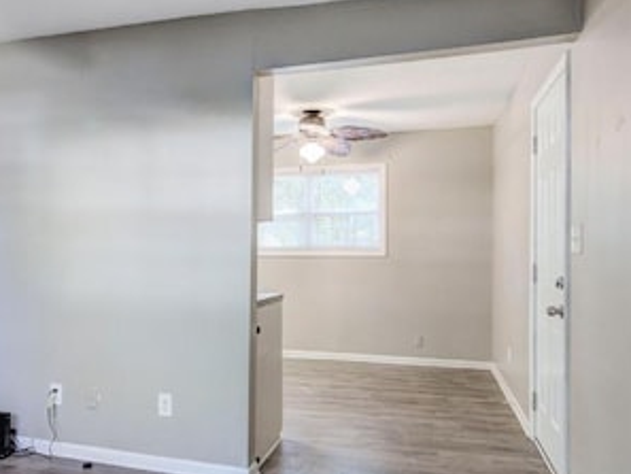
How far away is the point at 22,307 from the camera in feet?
10.8

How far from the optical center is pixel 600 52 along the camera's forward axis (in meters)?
2.50

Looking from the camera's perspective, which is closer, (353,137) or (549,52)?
(549,52)

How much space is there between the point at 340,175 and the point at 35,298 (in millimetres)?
4201

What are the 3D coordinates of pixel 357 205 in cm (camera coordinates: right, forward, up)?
(44, 674, 36)

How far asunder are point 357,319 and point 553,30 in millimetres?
4268

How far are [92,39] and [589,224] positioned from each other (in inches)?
111

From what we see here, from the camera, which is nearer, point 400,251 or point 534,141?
point 534,141

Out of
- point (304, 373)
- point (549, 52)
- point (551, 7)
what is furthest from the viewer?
point (304, 373)

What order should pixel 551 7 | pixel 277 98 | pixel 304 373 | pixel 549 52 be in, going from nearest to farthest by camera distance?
pixel 551 7
pixel 549 52
pixel 277 98
pixel 304 373

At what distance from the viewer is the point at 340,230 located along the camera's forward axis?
22.2ft

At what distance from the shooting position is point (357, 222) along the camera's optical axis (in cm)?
673

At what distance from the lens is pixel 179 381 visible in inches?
121

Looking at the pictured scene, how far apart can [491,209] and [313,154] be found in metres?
2.16

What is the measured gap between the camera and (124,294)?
3161mm

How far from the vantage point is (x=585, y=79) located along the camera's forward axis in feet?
8.93

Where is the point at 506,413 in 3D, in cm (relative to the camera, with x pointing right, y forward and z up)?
(145, 461, -139)

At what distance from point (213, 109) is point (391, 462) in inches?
91.1

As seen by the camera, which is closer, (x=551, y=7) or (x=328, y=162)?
(x=551, y=7)

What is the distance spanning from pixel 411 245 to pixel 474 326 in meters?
1.10

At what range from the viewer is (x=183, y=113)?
10.3ft

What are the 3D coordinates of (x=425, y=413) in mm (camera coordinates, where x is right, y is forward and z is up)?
(827, 4524, -1391)

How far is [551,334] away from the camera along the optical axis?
342 cm
